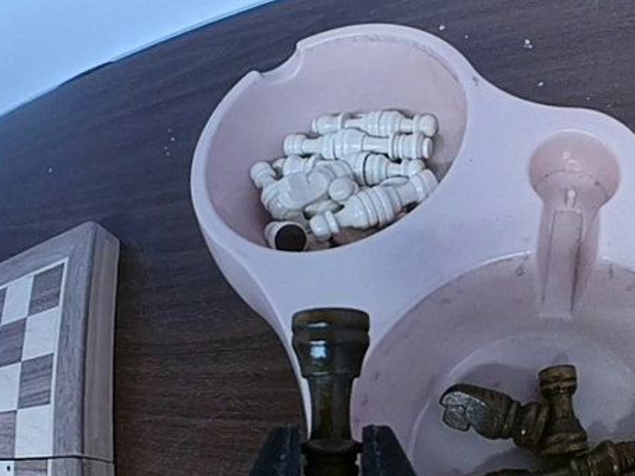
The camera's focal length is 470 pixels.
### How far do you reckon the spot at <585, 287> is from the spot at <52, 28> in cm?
approx. 53.3 cm

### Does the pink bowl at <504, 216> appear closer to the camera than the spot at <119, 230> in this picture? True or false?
true

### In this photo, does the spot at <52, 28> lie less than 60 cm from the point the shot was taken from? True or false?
true

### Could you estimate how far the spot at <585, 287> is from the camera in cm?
approx. 14.3 cm

